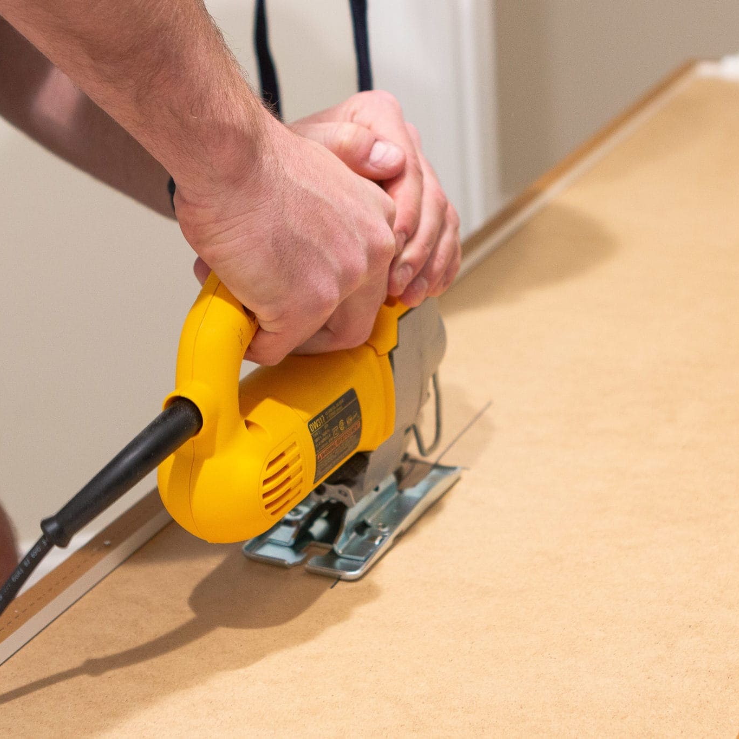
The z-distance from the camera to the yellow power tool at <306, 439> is 85.1 centimeters.
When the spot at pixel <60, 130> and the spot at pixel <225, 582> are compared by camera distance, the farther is the spot at pixel <60, 130>.
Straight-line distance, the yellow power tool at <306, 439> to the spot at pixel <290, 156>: 16.0 centimeters.
